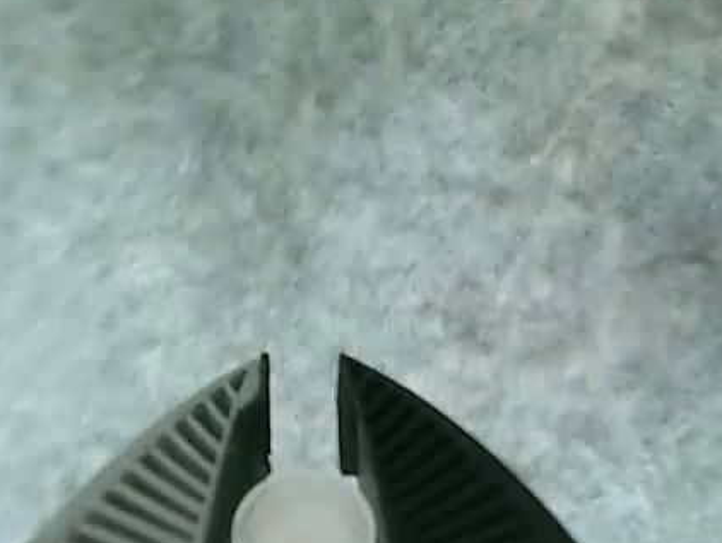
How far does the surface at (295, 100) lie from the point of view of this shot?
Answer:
Roughly 15.3 centimetres
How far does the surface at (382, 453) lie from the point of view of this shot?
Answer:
Roughly 10.9 centimetres
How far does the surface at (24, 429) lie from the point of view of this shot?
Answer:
Roughly 18.2 centimetres
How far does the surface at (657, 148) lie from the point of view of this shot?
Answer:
Roughly 16.2 centimetres
